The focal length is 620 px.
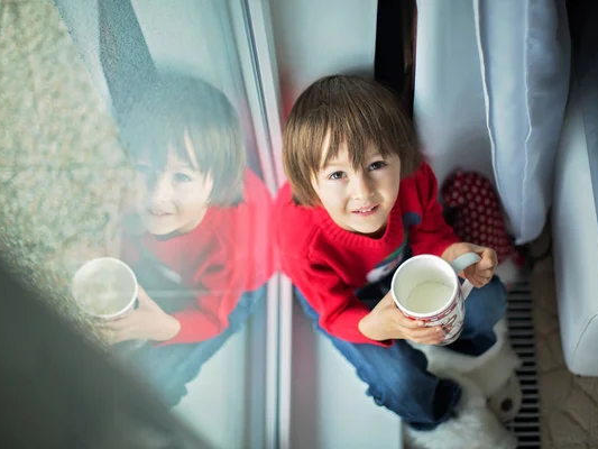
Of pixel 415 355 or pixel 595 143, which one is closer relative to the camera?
pixel 595 143

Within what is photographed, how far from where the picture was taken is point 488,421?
3.89 ft

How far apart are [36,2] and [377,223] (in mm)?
614

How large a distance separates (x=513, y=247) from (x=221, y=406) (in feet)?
2.34

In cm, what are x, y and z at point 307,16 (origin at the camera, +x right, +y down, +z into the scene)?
(1, -29, 86)

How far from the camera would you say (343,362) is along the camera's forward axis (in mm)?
1209

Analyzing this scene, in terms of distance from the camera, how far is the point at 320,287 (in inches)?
40.5

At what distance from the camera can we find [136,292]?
0.54 meters

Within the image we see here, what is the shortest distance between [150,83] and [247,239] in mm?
504

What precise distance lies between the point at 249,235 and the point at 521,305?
0.61 meters

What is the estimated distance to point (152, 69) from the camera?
0.68 m

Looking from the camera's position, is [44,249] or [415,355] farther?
[415,355]

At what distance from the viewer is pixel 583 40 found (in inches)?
41.4

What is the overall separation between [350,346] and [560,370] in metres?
0.48

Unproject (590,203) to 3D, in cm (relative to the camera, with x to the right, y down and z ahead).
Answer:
(48, -3, 103)

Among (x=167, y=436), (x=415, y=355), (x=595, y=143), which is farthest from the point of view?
(x=415, y=355)

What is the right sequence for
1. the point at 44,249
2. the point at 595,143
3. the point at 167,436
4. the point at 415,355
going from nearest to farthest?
the point at 44,249, the point at 167,436, the point at 595,143, the point at 415,355

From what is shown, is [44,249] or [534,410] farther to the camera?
[534,410]

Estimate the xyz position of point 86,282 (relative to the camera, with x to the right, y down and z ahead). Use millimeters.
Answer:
(-151, 41, 436)

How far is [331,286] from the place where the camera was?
103 centimetres

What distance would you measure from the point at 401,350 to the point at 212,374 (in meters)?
0.41

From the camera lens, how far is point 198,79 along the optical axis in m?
0.82

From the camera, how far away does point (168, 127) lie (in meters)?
0.72
